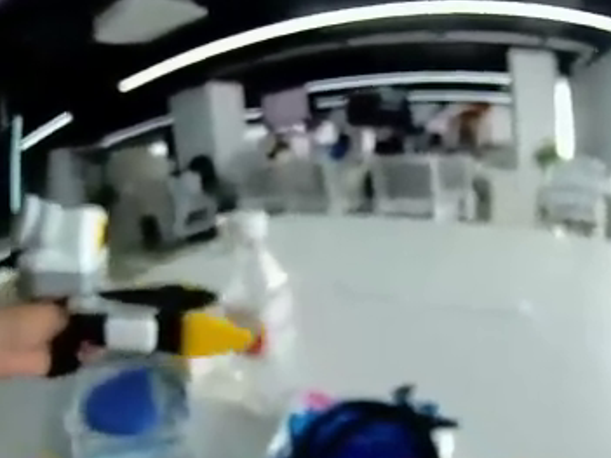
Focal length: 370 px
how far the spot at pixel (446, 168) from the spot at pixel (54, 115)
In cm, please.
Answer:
approximately 544 cm
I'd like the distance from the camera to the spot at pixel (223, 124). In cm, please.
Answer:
approximately 559 cm
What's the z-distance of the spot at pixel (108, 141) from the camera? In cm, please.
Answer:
approximately 516 cm
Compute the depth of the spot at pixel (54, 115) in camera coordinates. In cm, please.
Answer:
approximately 464 cm
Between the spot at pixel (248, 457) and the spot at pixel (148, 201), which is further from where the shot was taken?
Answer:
the spot at pixel (148, 201)
